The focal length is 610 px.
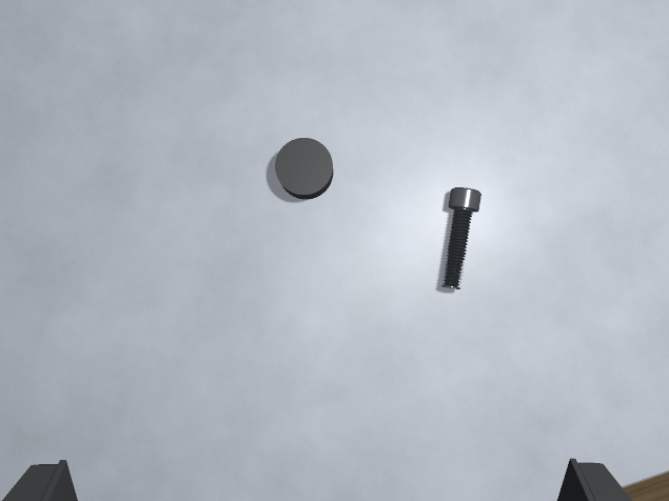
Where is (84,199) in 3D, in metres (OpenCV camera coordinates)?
(-0.156, -0.032, 0.382)

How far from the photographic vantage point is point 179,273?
1.244 ft

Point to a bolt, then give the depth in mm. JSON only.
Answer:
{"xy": [459, 232], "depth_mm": 366}

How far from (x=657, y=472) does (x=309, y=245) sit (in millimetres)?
254

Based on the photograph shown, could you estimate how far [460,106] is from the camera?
0.383 m

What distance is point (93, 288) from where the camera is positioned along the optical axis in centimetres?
37.9

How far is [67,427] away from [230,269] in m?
0.138

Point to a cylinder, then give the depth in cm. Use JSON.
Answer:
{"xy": [305, 168], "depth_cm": 36.1}

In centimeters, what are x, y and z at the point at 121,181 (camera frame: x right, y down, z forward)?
(-13.3, -4.3, 38.3)

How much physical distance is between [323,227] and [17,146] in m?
0.199

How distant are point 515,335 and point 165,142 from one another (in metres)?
0.249

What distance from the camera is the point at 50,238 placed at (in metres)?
0.381

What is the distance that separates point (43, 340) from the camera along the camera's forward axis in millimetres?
378

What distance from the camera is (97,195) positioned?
15.05 inches

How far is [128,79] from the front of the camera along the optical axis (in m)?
0.386

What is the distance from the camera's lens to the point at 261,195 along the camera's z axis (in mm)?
381
